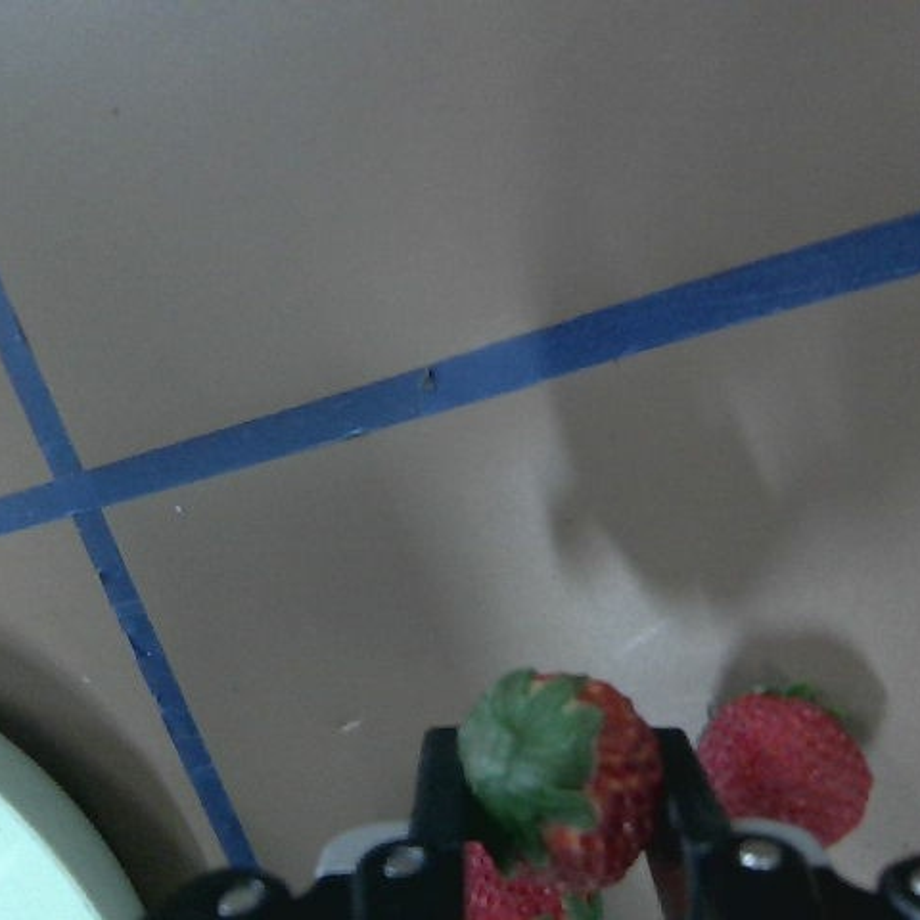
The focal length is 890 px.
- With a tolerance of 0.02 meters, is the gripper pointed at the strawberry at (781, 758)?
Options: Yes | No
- No
